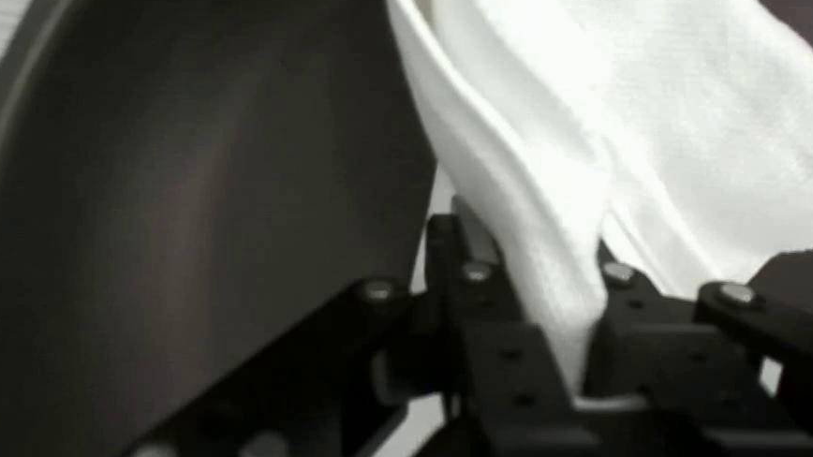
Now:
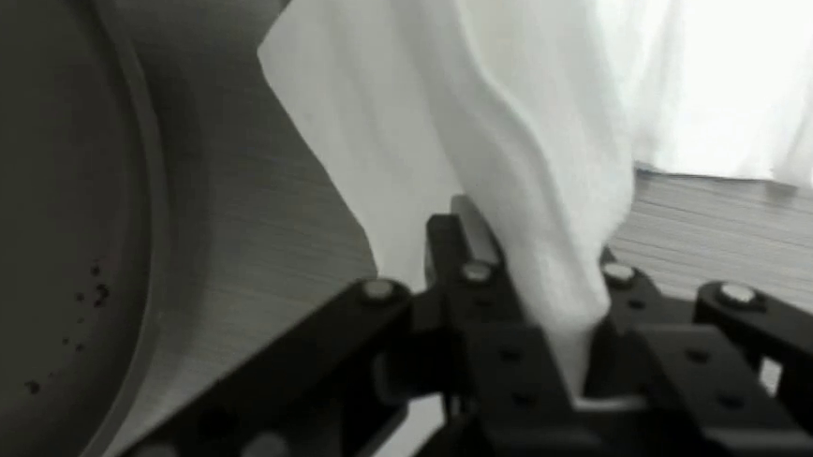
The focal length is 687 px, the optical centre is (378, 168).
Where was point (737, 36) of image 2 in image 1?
out of view
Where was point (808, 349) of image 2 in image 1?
on the gripper
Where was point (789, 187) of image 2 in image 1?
out of view
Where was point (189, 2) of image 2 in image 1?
out of view
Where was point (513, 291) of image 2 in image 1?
on the gripper
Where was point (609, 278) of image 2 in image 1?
on the gripper
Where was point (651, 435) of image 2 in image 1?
on the gripper
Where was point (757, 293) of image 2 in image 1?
on the gripper
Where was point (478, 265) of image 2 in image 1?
on the gripper
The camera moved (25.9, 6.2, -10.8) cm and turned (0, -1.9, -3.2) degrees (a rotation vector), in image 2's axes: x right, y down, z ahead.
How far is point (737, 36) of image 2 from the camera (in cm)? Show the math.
In image 1: out of view, so can't triangulate
Estimated depth ≈ 24.1 cm
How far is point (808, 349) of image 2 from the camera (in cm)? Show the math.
In image 1: it moves with the camera, so can't triangulate
Estimated depth ≈ 10.8 cm
